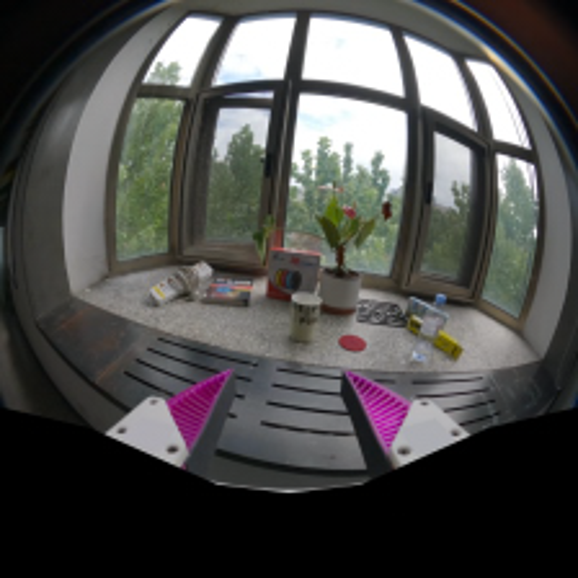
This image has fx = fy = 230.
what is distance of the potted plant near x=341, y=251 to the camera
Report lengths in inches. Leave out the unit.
34.0
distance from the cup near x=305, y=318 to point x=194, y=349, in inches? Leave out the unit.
13.0
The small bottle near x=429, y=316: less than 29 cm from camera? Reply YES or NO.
NO.
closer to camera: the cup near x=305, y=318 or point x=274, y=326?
cup near x=305, y=318
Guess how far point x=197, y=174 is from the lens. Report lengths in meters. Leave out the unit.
1.125
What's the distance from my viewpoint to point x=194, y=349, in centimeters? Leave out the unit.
58.1
